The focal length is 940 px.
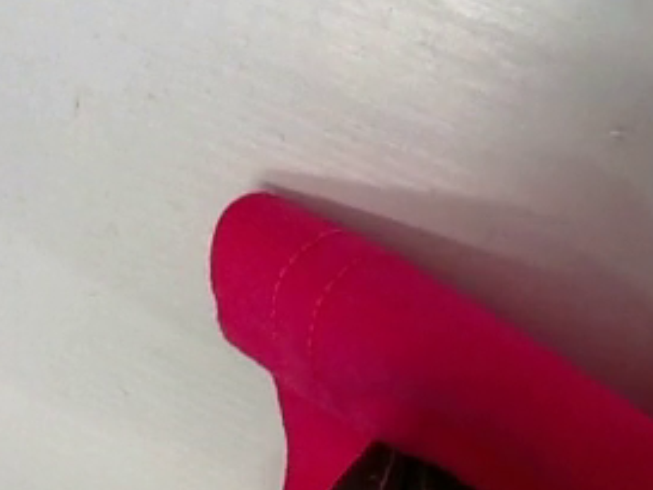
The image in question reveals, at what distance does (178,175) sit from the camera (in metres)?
0.137

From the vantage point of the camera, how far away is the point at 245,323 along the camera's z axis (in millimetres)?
138

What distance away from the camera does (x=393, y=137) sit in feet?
0.388

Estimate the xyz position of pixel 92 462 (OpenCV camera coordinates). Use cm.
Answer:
(-4.6, 4.3, 18.8)

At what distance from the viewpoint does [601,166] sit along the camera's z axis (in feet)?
0.354

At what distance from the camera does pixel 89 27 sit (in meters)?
0.130

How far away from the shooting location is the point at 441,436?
0.127 metres

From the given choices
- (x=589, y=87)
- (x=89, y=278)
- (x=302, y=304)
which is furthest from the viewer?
(x=89, y=278)

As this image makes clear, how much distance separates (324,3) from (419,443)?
0.194 ft

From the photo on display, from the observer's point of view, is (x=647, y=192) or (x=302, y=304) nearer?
(x=647, y=192)

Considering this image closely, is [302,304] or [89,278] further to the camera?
[89,278]

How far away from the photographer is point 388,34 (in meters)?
0.111

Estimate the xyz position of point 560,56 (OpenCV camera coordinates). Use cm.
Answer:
(2.6, -2.1, 10.3)

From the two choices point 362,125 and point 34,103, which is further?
point 34,103

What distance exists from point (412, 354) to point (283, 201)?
28 mm

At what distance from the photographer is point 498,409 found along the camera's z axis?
12.1cm

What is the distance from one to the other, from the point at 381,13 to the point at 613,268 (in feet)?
0.136

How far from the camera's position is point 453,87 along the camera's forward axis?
0.364 ft

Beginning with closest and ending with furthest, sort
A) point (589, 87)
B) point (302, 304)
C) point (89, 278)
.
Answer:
point (589, 87), point (302, 304), point (89, 278)

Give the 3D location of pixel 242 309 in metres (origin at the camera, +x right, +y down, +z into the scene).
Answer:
(-0.012, 0.009, 0.136)

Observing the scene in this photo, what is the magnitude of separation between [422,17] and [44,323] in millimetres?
94

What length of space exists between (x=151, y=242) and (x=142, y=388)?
0.034m
